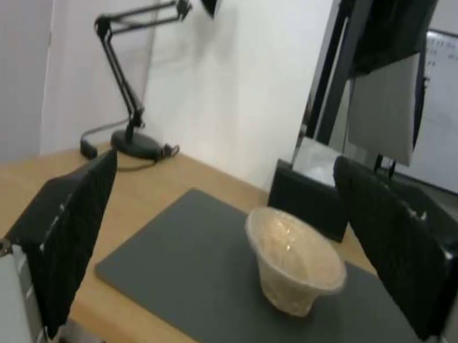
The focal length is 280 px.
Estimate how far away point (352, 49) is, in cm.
89.2
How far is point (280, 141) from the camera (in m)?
0.866
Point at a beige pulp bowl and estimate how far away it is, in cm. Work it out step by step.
Pixel: (302, 268)
Opposite edges: (255, 209), (317, 296)
Apparent size = √((317 − 255)² + (296 − 209)²) = 107 px
Physical size ≈ 16.1 cm
Depth = focal length × physical size ÷ apparent size = 280 × 16.1 ÷ 107 = 42.1 cm
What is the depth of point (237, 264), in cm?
47.8
